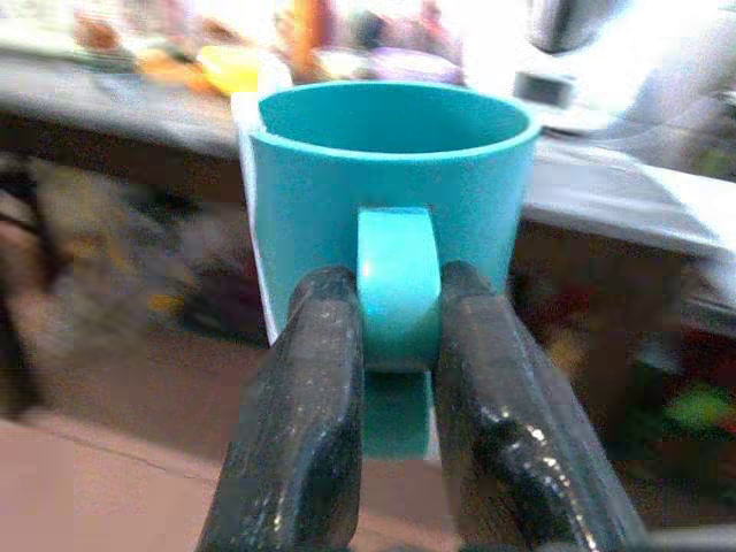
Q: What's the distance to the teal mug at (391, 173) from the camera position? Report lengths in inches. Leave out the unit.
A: 3.5
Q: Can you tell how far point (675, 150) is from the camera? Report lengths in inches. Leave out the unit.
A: 36.9
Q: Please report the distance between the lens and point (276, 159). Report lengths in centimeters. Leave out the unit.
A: 9.6
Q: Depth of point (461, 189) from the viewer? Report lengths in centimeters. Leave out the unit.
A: 9.4
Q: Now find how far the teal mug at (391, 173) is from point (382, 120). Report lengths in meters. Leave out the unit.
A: 0.072
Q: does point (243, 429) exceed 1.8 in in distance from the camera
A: Yes.
